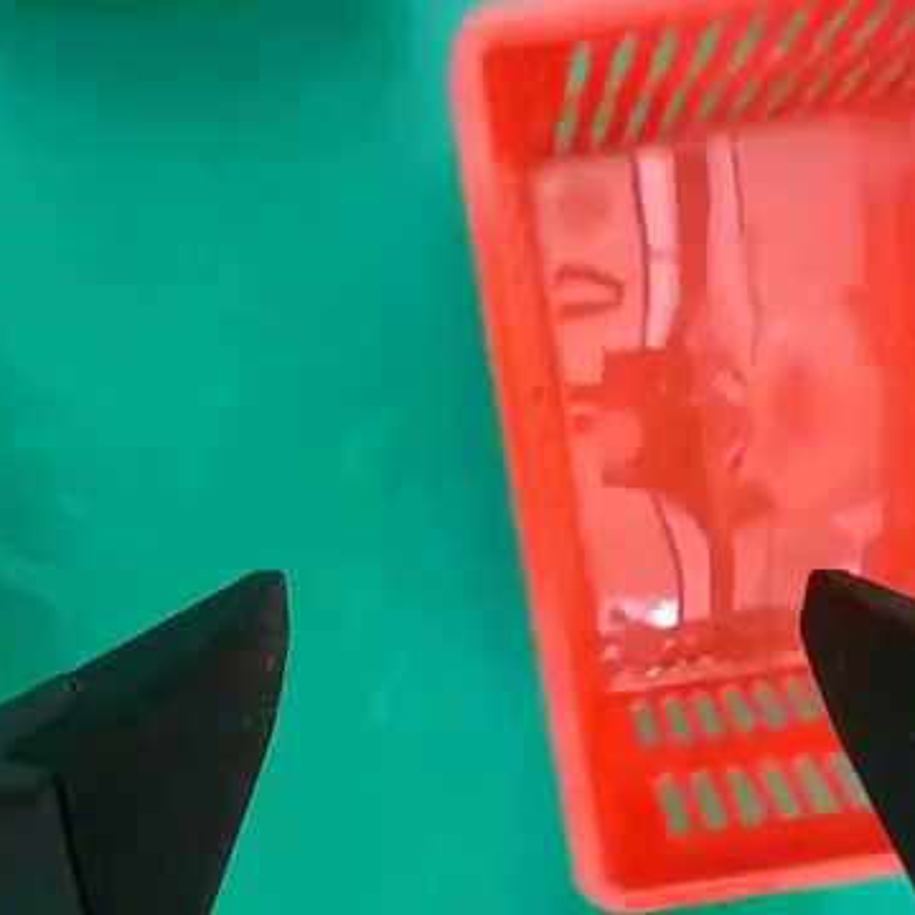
| range to the red basket at pixel (845, 435) from gripper tips | 10.7cm |
